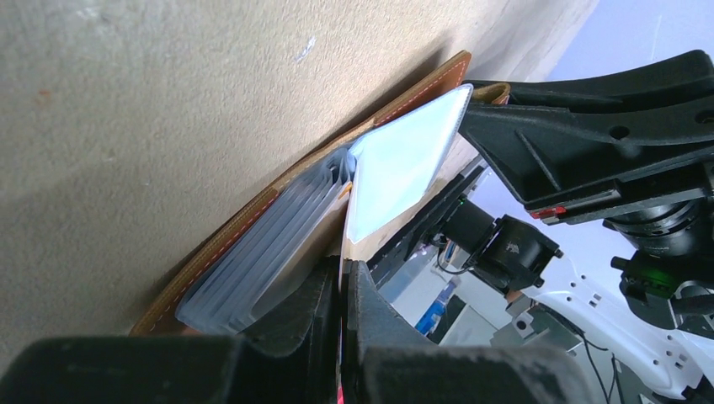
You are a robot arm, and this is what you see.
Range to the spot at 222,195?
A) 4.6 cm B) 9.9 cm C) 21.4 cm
B)
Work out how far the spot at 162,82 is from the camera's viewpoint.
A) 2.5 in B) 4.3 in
A)
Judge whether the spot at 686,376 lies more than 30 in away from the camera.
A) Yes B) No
B)
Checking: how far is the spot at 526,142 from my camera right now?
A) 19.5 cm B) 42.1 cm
A)
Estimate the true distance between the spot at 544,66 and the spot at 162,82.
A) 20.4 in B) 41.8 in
A)
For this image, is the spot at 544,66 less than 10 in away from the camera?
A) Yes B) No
B)
